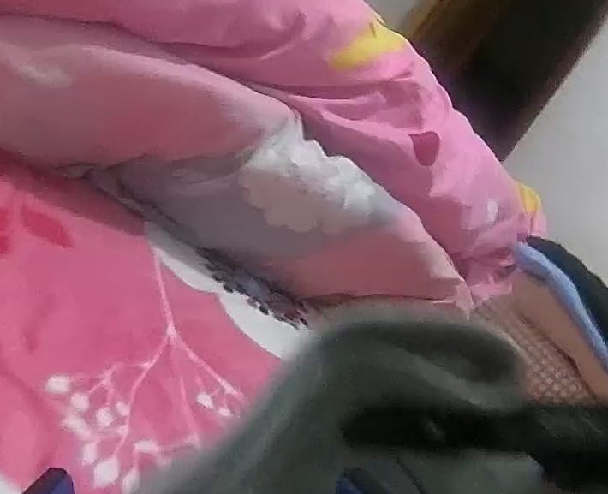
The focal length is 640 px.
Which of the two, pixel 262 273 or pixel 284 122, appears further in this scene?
pixel 262 273

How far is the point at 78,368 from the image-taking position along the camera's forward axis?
1.015ft

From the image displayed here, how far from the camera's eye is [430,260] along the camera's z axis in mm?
623

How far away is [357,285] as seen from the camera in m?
0.648

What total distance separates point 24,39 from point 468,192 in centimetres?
47.8

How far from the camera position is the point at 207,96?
0.495 meters

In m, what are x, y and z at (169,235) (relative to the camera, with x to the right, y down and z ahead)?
(-0.124, -0.012, 0.587)

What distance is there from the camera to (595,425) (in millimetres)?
249

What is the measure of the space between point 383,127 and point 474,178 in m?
0.169

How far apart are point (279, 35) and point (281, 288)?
26.4 centimetres

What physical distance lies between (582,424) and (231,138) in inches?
14.25

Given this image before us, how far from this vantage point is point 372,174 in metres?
0.597

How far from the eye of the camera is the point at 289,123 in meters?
0.537

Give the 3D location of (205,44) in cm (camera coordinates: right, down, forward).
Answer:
(-7.5, -16.4, 49.2)

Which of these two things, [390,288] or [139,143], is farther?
[390,288]

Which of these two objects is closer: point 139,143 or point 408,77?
point 139,143

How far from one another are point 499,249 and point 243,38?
1.531 feet

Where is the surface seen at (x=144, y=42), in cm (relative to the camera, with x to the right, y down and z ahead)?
(-12.0, -16.3, 47.3)

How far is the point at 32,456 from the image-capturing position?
0.771 ft

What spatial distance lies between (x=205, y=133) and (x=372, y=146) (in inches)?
6.16

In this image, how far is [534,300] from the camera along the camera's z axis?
2.341 ft
